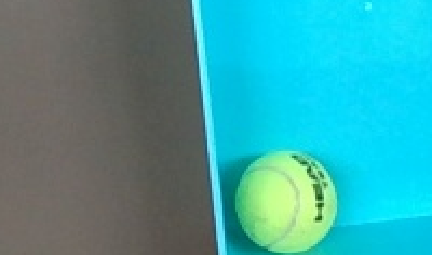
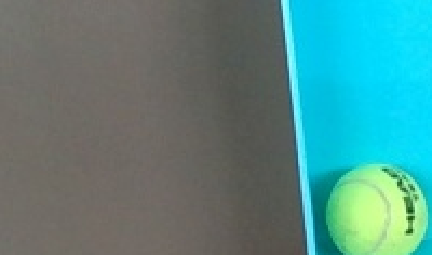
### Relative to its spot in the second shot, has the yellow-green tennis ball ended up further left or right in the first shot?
left

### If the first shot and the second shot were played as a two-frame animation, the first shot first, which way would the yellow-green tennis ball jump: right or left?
right

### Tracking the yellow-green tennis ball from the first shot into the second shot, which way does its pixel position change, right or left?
right

